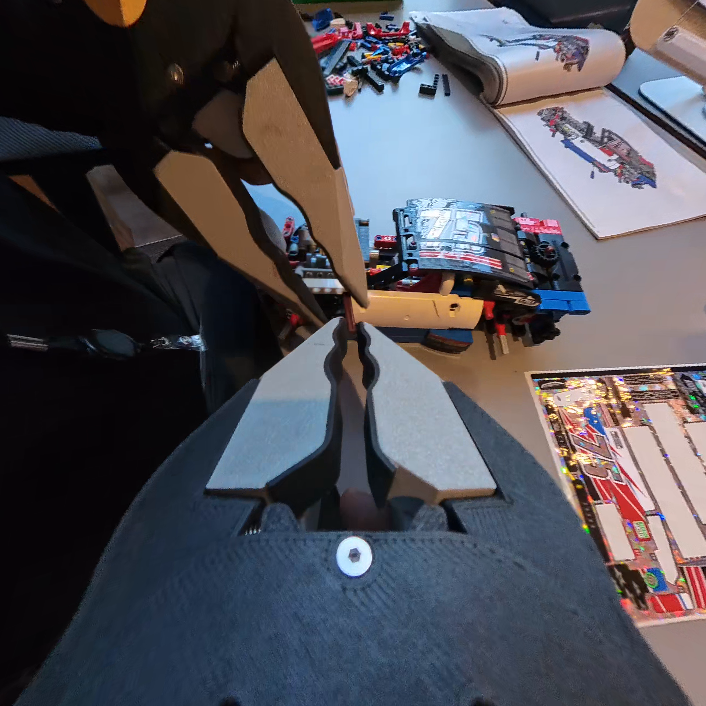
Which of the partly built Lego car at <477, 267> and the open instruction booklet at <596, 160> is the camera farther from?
open instruction booklet
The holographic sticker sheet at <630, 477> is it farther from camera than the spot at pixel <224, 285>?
Nope
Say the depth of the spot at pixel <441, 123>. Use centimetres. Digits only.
37.9
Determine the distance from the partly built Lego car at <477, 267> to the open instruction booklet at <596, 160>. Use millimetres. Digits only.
325
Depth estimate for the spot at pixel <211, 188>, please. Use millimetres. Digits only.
127
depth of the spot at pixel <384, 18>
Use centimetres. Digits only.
48.5
